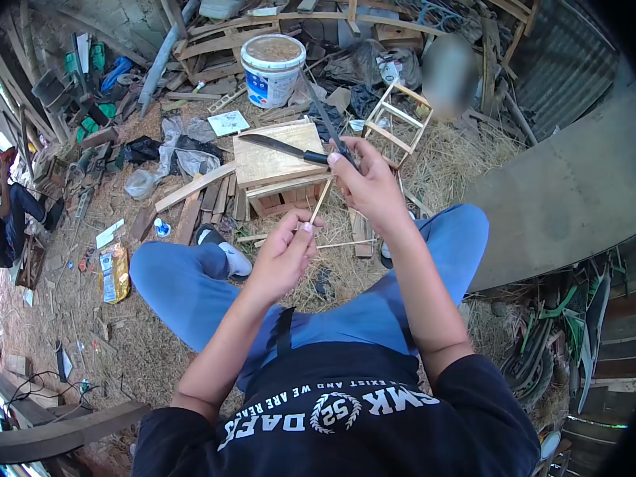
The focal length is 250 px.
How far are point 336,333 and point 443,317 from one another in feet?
0.65

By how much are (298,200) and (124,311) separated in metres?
0.93

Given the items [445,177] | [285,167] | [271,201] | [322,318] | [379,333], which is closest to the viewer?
[379,333]

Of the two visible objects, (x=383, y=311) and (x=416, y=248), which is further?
(x=383, y=311)

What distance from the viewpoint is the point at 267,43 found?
881 millimetres

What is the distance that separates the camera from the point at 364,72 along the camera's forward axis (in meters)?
1.18

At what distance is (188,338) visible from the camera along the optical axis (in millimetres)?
434

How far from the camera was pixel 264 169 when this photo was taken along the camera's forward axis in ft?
2.39

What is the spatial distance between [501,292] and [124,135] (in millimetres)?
2134

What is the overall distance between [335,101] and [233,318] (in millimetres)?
1163

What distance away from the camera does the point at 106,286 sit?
81.4cm

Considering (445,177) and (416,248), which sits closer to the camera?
(416,248)

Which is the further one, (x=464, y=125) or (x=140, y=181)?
(x=464, y=125)

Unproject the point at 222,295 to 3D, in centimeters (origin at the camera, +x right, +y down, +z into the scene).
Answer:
(-20.4, 12.3, 48.4)

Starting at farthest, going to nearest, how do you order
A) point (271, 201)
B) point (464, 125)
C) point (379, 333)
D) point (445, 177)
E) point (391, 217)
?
point (464, 125)
point (445, 177)
point (271, 201)
point (379, 333)
point (391, 217)

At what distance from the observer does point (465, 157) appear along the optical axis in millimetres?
1002

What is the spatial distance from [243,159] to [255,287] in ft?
1.83

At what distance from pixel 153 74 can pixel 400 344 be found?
166.6cm

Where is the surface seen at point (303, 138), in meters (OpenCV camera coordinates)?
(-0.046, -0.334, 0.769)

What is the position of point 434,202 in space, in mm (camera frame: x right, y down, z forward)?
(544, -167, 1039)

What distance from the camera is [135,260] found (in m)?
0.42

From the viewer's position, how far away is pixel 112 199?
0.94m

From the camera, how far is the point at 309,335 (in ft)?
1.46
